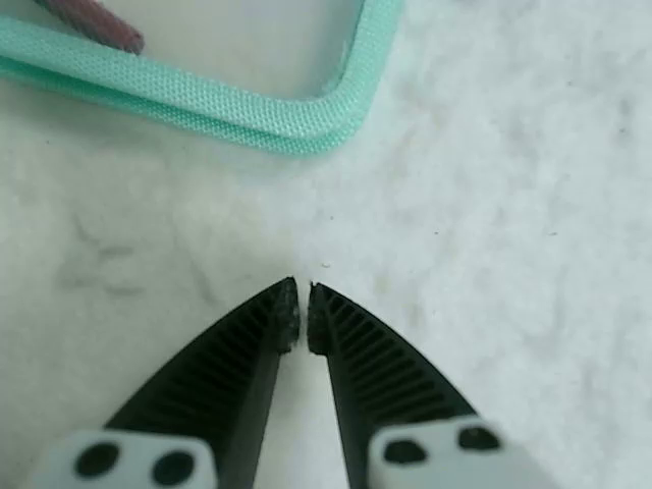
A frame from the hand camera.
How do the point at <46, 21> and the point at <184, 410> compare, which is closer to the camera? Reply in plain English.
From the camera's viewpoint, the closer of the point at <46, 21> and the point at <184, 410> is the point at <184, 410>.
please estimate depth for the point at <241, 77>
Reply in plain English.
The distance from the camera to the point at <241, 77> is 0.158 m.
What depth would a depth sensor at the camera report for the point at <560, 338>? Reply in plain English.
From where the picture was taken, the point at <560, 338> is about 0.168 m away.
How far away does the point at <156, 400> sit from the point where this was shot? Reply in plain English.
From the lens, the point at <156, 400> is about 0.091 m away.
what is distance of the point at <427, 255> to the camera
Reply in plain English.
The distance between the lens and the point at <427, 255> is 0.165 m.
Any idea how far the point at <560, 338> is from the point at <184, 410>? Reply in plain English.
From the point at <560, 338> to the point at <184, 410> it is 0.137 m.
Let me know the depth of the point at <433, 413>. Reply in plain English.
Relative to the camera, the point at <433, 413> sits at a depth of 0.089 m.
